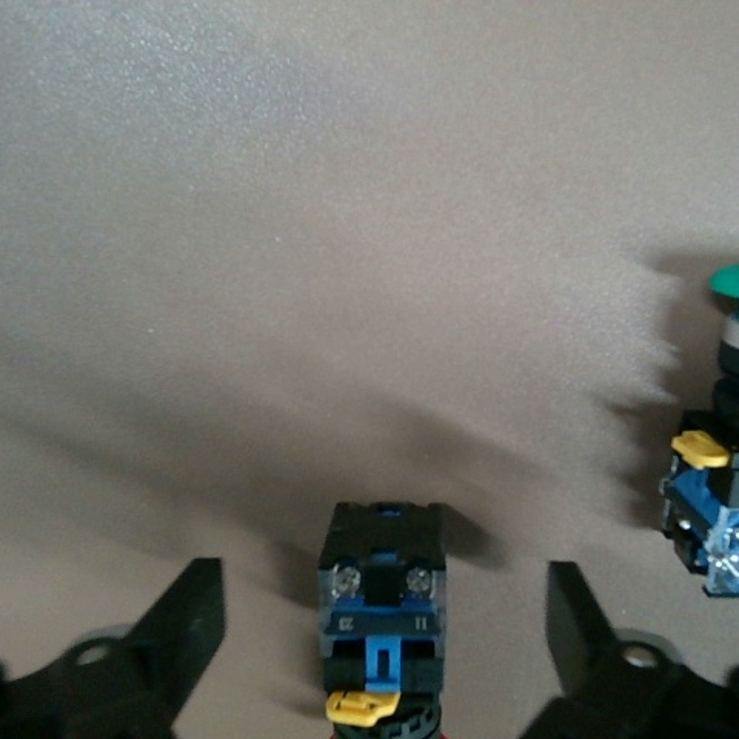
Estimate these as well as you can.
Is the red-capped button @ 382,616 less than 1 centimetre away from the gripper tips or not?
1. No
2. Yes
1.

